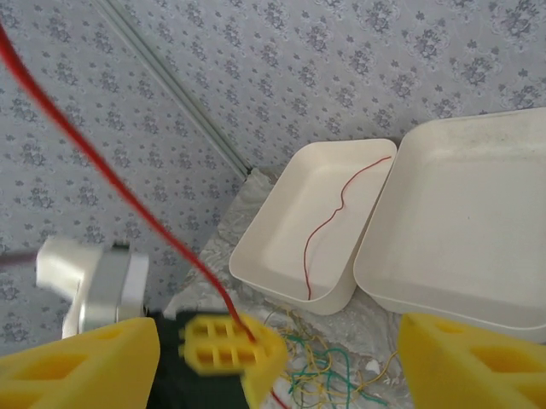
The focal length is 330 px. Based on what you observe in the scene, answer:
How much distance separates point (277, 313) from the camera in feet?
2.046

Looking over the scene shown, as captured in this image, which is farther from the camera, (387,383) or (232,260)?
(232,260)

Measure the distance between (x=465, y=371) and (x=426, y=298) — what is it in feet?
1.587

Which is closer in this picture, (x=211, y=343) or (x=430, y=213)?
(x=211, y=343)

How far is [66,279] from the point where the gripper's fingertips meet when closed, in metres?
0.115

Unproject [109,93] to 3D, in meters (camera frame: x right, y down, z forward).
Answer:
(-0.377, -0.256, 0.758)

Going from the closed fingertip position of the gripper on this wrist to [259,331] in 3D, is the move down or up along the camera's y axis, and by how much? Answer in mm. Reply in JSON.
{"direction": "down", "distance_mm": 45}

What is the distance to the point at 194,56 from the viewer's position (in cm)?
76.6

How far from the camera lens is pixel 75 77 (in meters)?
0.705

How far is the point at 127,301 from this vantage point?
145 mm

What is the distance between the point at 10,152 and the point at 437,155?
0.821 meters

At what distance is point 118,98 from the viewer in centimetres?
77.3

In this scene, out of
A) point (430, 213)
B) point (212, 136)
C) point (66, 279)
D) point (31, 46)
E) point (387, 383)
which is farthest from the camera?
point (212, 136)

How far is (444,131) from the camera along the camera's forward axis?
61.9 cm

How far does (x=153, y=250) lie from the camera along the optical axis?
0.851 metres

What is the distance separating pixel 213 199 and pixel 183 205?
10.2 centimetres

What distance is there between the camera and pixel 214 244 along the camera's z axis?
34.21 inches

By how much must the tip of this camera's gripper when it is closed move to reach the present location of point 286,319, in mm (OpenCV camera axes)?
(21, 174, 512)

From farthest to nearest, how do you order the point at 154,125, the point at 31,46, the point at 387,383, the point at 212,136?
1. the point at 212,136
2. the point at 154,125
3. the point at 31,46
4. the point at 387,383

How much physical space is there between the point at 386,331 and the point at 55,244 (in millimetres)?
468

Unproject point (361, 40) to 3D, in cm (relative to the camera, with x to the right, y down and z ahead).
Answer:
(14.7, -27.7, 55.7)

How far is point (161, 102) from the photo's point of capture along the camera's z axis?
85.2 centimetres

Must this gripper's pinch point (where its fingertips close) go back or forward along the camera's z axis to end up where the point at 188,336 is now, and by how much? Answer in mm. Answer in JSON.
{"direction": "forward", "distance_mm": 102}

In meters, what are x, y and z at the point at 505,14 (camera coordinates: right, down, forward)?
(0.307, -0.253, 0.438)

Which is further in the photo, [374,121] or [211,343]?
[374,121]

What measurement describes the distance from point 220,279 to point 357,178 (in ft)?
1.268

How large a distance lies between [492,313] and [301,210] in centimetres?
41.9
